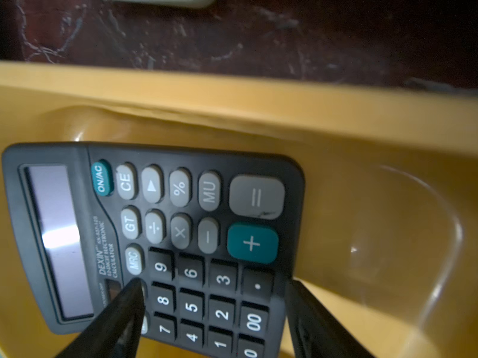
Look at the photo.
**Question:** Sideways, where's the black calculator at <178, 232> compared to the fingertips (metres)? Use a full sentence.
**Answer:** The off-center distance of the black calculator at <178, 232> from the gripper centerline is 0.017 metres to the left.

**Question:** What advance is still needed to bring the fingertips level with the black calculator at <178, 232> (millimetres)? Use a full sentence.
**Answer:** Along the tool axis, the black calculator at <178, 232> sits beyond the tool tip by 13 millimetres.

